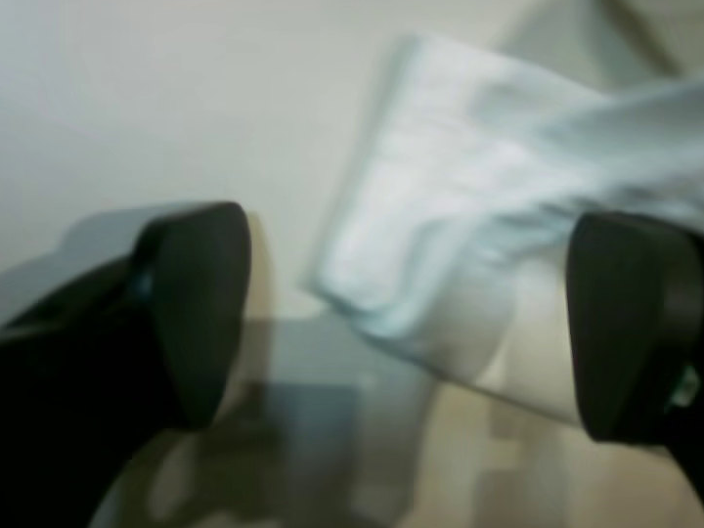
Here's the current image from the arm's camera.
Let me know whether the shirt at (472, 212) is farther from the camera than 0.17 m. No
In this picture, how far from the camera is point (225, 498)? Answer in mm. 120 mm
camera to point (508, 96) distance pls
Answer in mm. 113 mm
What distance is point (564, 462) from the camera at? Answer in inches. 5.2 in
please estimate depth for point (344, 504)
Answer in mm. 124 mm
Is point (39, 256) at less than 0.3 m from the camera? Yes
